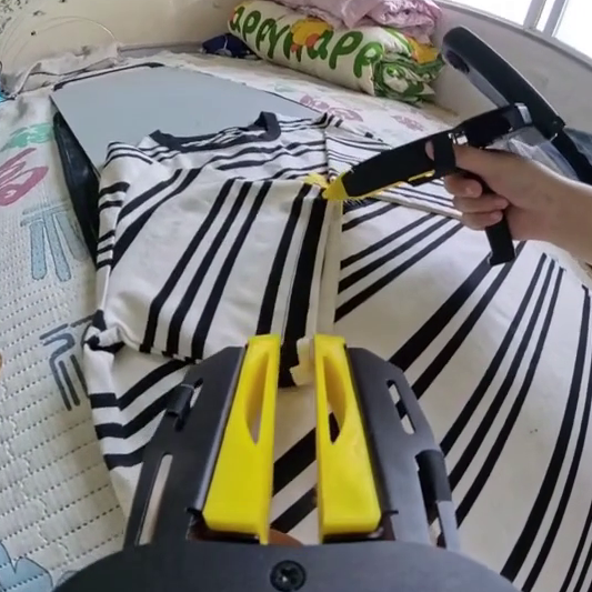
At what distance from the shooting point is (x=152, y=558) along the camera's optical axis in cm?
4.1

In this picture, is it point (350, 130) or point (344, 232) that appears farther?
point (350, 130)

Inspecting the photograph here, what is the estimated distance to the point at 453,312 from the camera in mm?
285

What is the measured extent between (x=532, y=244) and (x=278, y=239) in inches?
17.83

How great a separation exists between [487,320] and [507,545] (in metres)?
0.214

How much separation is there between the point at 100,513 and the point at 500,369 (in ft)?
1.108

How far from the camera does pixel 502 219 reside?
249 mm

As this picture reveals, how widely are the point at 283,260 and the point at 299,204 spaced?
0.090 metres

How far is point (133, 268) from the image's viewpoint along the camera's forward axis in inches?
10.09

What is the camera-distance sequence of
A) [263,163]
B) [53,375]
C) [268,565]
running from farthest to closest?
[263,163] > [53,375] > [268,565]

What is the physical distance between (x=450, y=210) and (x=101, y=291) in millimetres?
454

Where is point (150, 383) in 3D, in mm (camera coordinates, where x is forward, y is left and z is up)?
(196, 101, -59)

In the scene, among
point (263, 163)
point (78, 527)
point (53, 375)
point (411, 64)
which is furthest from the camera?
point (411, 64)

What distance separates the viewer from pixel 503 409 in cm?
21.9

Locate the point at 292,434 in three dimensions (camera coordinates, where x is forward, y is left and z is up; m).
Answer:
(0.185, 0.002, -0.088)

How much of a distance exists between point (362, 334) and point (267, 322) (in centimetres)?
7.7

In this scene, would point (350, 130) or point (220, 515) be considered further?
point (350, 130)

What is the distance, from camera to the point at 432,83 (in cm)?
149.1

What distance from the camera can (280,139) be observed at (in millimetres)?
499

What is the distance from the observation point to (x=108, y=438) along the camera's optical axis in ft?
0.531

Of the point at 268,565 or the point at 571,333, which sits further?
the point at 571,333

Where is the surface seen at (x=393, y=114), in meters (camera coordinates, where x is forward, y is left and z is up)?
(0.995, -0.344, 0.655)

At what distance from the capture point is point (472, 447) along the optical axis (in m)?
0.193
